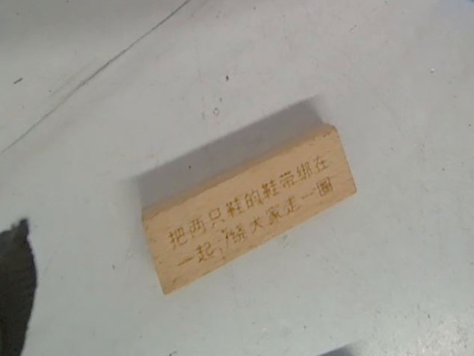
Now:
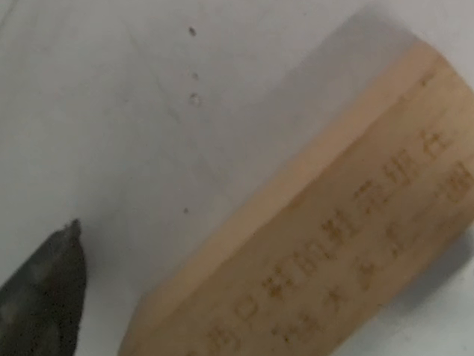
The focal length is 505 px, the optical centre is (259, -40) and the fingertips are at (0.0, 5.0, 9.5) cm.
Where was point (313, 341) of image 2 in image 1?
[239, 243]
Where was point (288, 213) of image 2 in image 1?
[249, 174]
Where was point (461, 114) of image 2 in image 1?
[335, 155]
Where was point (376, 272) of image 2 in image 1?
[278, 217]
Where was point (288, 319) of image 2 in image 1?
[231, 227]
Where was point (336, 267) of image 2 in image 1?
[261, 208]
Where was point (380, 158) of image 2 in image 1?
[296, 163]
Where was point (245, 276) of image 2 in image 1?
[219, 198]
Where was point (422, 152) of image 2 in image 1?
[315, 167]
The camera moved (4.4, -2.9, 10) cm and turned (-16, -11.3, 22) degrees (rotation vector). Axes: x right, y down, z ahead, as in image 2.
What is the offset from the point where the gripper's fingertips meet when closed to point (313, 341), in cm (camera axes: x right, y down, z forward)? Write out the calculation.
Same point in image 1: (239, 243)
Lens distortion: small
With the camera's turn undone = (239, 243) rotated by (16, 11.3, -22) degrees = (409, 57)
Shift in y = 57 - 341 = -284 px
Pixels from centre = 57 - (-40) = 97 px
Depth = (focal length · move down - pixels from centre · move ahead) / shift = (505 · (-2.9) - 97 · 10) / (-284) = (-1464.5 - 970) / (-284) = -2434.5 / (-284) = 8.6 cm
Right of the camera ≈ 0.9 cm
Down from the camera ≈ 6.1 cm
From the fingertips = (right, down, depth) - fingertips = (0.9, 6.1, 8.6) - (0.0, 5.0, 9.5) = (0.9, 1.1, -0.9) cm
If I closed now, would that point be between the fingertips? yes
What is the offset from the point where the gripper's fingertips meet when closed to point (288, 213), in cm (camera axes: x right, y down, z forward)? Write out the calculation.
Same point in image 1: (249, 174)
Lens distortion: small
With the camera's turn undone = (249, 174) rotated by (16, 11.3, -22) degrees = (397, -2)
Shift in y = -2 - 213 = -215 px
Pixels from centre = -2 - (-40) = 38 px
Depth = (focal length · move down - pixels from centre · move ahead) / shift = (505 · (-2.9) - 38 · 10) / (-215) = (-1464.5 - 380) / (-215) = -1844.5 / (-215) = 8.6 cm
Right of the camera ≈ 0.5 cm
Down from the camera ≈ 4.0 cm
From the fingertips = (right, down, depth) - fingertips = (0.5, 4.0, 8.6) - (0.0, 5.0, 9.5) = (0.5, -1.0, -0.9) cm
If I closed now, would that point be between the fingertips? maybe
